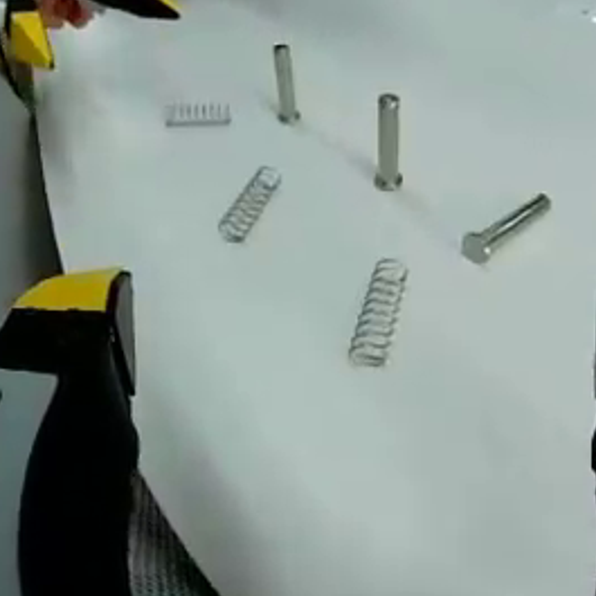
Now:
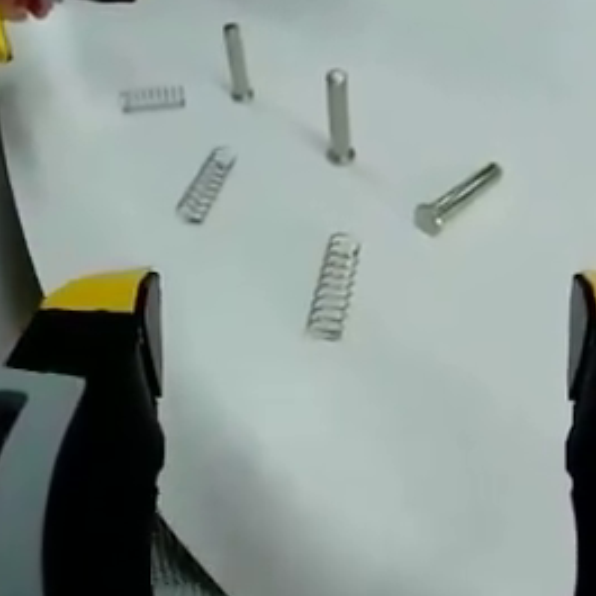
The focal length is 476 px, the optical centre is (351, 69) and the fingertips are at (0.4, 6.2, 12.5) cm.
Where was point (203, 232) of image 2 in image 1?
[244, 251]
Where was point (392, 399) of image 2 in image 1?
[432, 427]
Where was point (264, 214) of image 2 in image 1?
[308, 236]
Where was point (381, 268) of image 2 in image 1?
[427, 295]
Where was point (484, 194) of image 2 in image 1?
[532, 224]
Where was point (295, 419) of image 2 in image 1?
[332, 445]
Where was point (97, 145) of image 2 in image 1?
[139, 158]
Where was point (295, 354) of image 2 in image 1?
[336, 379]
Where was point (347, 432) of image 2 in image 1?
[384, 460]
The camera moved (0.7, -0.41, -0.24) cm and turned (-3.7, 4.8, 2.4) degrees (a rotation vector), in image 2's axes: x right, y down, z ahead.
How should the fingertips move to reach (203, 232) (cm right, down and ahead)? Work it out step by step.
In image 1: (244, 251)
Lens distortion: too large to triangulate
Depth by eye ≈ 23.0 cm
Right of the camera ≈ -7.7 cm
Down from the camera ≈ 8.5 cm
Offset = (right, down, depth) - fingertips = (-7.7, 8.5, 23.0) - (0.4, 6.2, 12.5) = (-8.1, 2.3, 10.5) cm
Is that point where the fingertips would close? no
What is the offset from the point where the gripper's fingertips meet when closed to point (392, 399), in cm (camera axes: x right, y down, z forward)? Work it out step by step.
In image 1: (432, 427)
Lens distortion: too large to triangulate
Depth by eye ≈ 15.0 cm
Right of the camera ≈ 1.6 cm
Down from the camera ≈ 12.6 cm
Offset = (right, down, depth) - fingertips = (1.6, 12.6, 15.0) - (0.4, 6.2, 12.5) = (1.2, 6.4, 2.5) cm
Is that point where the fingertips would close? no
